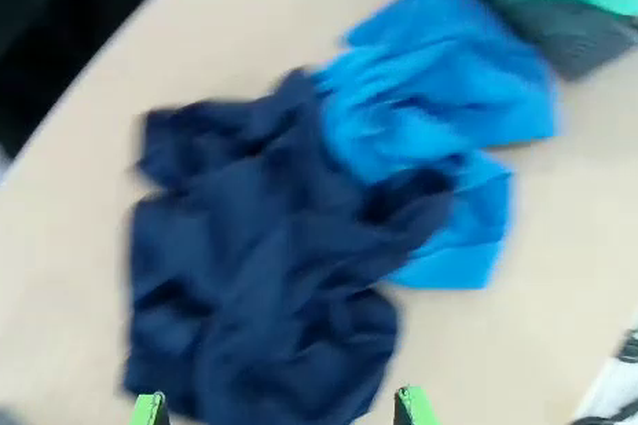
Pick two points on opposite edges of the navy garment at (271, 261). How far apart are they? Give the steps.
True span ≈ 22.0 cm
Opposite edges: (137, 207), (395, 312)
Apparent span = √((395 − 137)² + (312 − 207)²) = 279 px
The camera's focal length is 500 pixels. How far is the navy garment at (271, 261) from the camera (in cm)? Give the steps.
Distance from the camera = focal length × true span / apparent span = 500 × 22.0 / 279 = 39.4 cm
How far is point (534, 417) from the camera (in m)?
0.436
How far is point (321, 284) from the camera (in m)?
0.371
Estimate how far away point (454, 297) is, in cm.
43.4
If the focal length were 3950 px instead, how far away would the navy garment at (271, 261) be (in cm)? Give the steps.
Distance from the camera = focal length × true span / apparent span = 3950 × 22.0 / 279 = 311.5 cm
